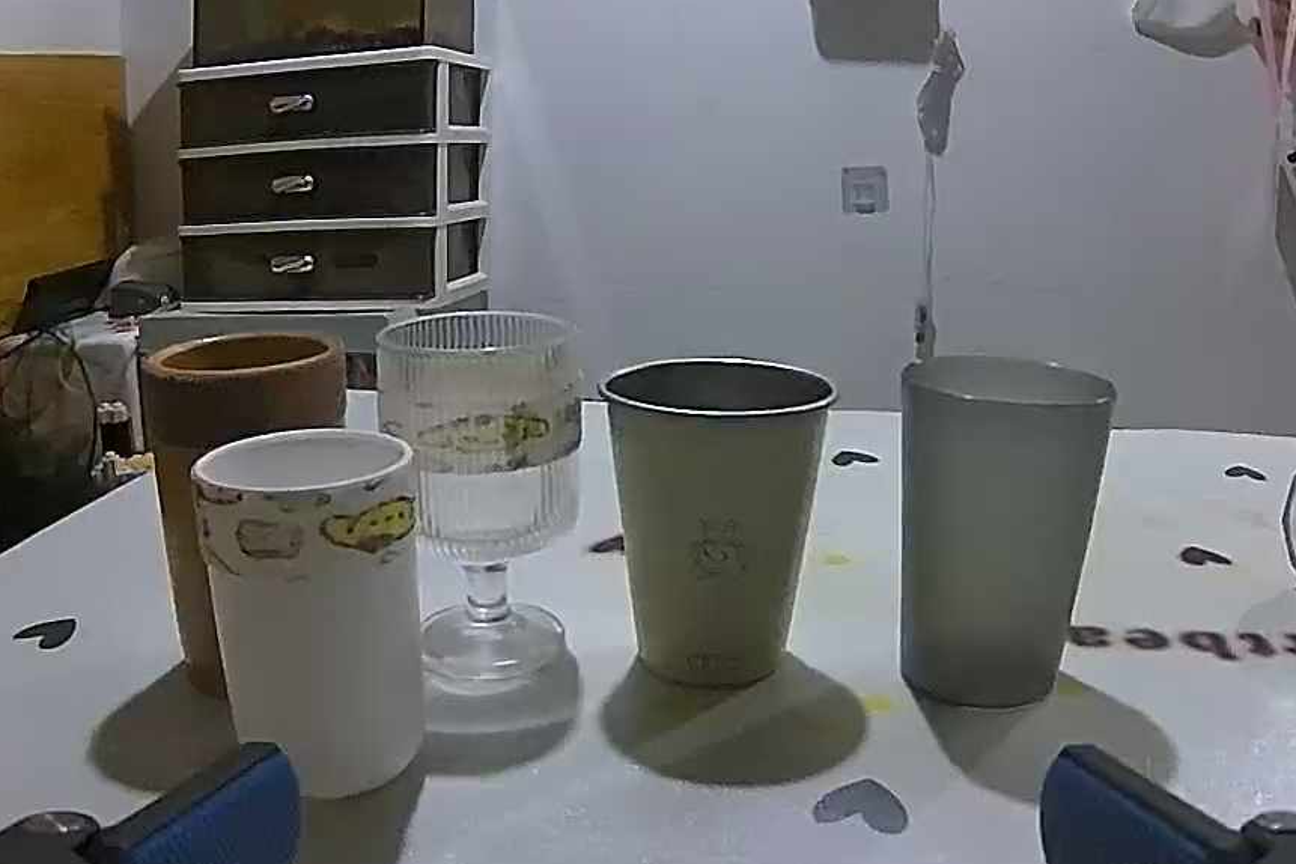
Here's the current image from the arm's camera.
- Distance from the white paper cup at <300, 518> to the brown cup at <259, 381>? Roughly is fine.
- Roughly 0.08 metres.
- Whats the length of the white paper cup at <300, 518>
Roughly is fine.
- Around 0.11 metres, longest side.
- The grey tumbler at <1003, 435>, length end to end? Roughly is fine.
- About 0.12 metres, I think.
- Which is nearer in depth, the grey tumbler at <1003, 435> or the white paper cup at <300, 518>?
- The white paper cup, by the look of it.
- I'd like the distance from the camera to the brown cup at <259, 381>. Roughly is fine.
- The brown cup at <259, 381> sits about 0.34 metres away.
